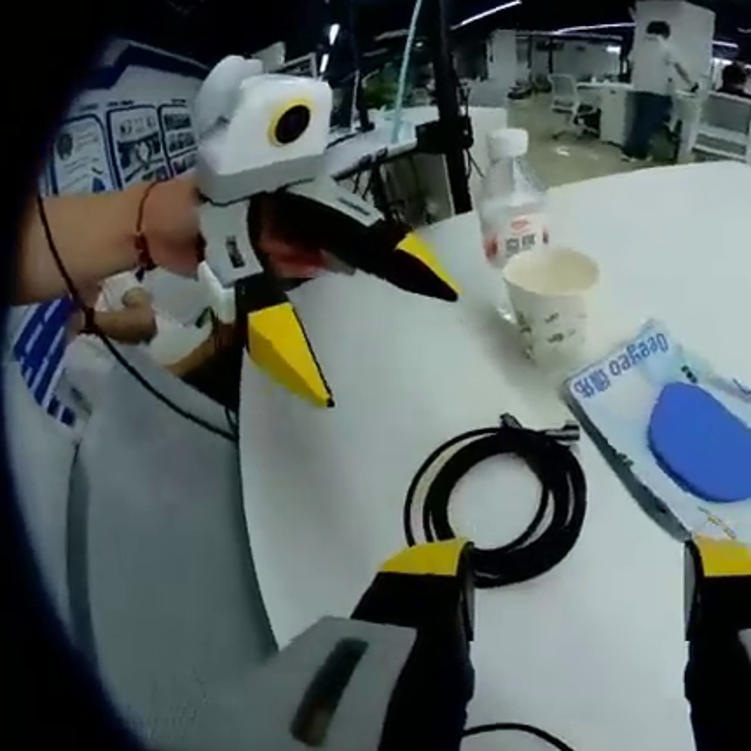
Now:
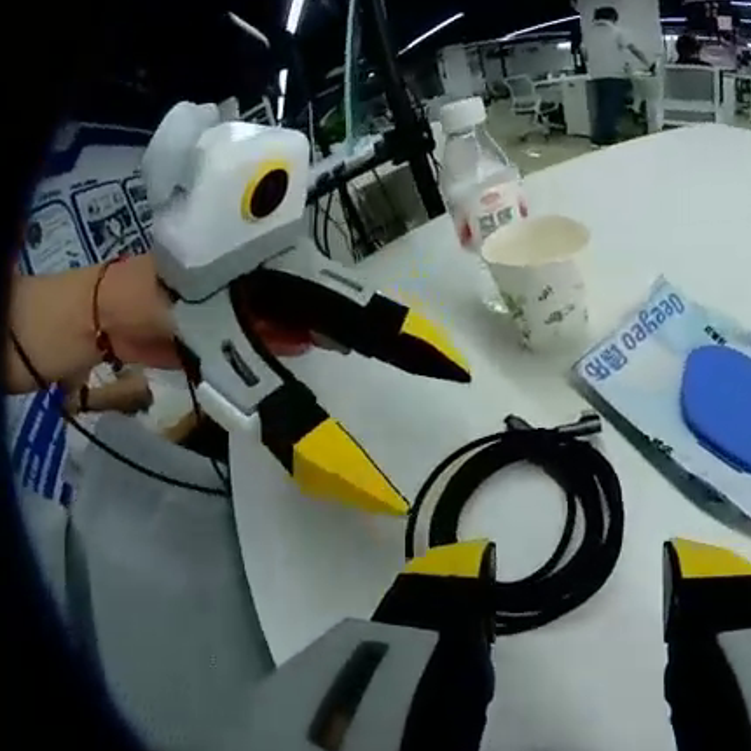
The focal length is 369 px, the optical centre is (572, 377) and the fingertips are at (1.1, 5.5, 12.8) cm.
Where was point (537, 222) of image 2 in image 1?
[556, 253]
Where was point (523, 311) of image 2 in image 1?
[530, 328]
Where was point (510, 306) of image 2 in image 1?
[520, 321]
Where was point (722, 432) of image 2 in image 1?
[677, 457]
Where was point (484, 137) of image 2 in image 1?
[523, 166]
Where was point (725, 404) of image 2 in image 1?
[686, 434]
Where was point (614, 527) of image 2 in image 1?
[576, 516]
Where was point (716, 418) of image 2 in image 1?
[675, 444]
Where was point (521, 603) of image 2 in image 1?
[489, 566]
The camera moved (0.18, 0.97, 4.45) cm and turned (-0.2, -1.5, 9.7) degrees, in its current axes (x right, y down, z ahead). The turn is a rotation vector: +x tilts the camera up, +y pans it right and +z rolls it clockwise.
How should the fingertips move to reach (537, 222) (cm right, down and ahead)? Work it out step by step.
In image 1: (556, 253)
Lens distortion: too large to triangulate
Estimated depth: about 24.4 cm
Right of the camera: about -2.5 cm
Down from the camera: about -10.9 cm
Offset = (right, down, depth) - fingertips = (-2.5, -10.9, 24.4) - (1.1, 5.5, 12.8) = (-3.6, -16.4, 11.6) cm
If I closed now, would that point be between the fingertips? no
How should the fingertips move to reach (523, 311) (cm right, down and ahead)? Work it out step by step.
In image 1: (530, 328)
Lens distortion: small
Without the rotation = (530, 328) rotated by (0.2, 1.5, -9.7) degrees = (532, 334)
Disparity in y = 334 - 311 = 23 px
Pixels from centre = 334 - 377 = -43 px
Depth = (focal length * move down - pixels from centre * move ahead) / disparity = (369 * 0.97 - (-43) * 4.45) / 23 = (357.93 - (-191.35)) / 23 = 549.28 / 23 = 23.9 cm
Right of the camera = (x - centre x) * depth / focal length = (523 - 572) * 23.9 / 369 = -3.2 cm
Down from the camera = (y - centre y) * depth / focal length = (311 - 377) * 23.9 / 369 = -4.3 cm
Offset = (right, down, depth) - fingertips = (-3.2, -4.3, 23.9) - (1.1, 5.5, 12.8) = (-4.3, -9.8, 11.1) cm
If I closed now, would that point be between the fingertips? no
